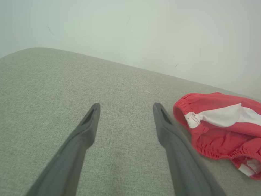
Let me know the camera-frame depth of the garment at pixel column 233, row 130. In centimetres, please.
It's 22.5 centimetres away.
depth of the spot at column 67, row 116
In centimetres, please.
Maybe 20.3 centimetres.
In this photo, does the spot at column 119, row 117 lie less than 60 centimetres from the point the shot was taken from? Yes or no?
Yes.
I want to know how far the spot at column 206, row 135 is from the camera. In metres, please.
0.230 metres, roughly.
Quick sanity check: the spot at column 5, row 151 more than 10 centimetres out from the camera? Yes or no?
Yes.
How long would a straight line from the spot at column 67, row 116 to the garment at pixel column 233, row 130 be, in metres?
About 0.281 metres, straight-line.
